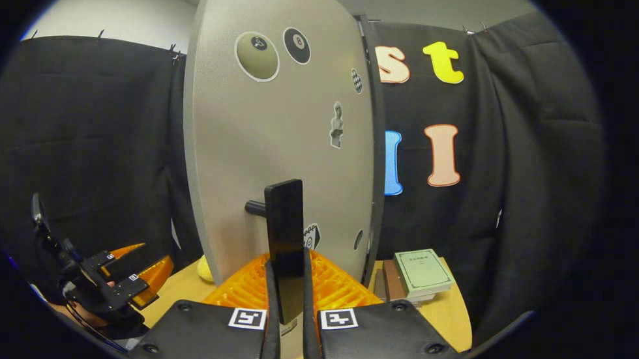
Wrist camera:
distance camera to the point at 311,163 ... 199 mm
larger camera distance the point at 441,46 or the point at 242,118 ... the point at 441,46
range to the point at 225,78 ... 109 mm
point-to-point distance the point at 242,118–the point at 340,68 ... 184 mm
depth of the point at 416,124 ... 752 mm
